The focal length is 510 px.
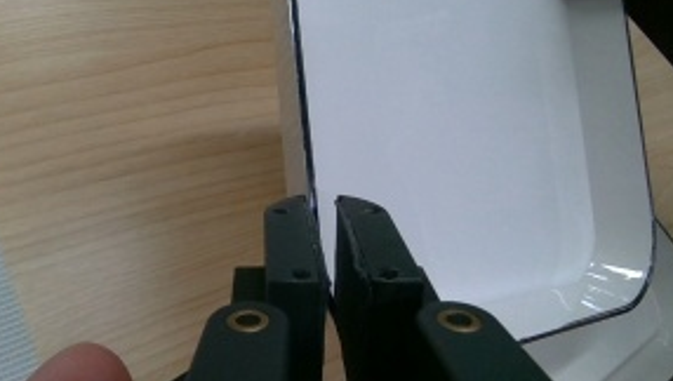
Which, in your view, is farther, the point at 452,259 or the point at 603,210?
the point at 603,210

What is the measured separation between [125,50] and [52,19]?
0.094ft

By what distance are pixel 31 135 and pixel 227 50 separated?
0.298 feet

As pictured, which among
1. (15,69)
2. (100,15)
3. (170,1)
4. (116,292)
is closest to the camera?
(116,292)

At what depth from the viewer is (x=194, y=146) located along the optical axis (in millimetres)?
187

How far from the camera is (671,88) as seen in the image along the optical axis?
41.1 centimetres

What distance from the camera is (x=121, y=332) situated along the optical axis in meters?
0.143

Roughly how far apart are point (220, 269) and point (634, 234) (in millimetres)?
156

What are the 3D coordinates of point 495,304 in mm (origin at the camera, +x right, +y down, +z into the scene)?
(53, 38, 177)

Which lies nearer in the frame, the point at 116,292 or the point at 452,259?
the point at 116,292

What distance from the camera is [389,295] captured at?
0.258 feet

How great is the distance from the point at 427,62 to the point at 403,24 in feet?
0.049

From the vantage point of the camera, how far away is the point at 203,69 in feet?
0.683

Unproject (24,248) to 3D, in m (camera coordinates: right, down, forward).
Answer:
(-0.093, 0.017, 0.141)

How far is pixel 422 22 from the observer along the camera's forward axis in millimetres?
181

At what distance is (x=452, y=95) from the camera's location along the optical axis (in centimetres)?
18.4

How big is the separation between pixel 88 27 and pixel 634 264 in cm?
22.8

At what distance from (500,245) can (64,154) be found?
0.152 meters

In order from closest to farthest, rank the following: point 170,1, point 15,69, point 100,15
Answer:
point 15,69 → point 100,15 → point 170,1

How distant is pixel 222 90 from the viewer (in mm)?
207

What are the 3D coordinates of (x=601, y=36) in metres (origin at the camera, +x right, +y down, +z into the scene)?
(0.102, -0.059, 0.213)

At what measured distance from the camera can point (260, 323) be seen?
71 millimetres

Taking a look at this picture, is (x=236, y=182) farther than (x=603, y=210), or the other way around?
(x=603, y=210)
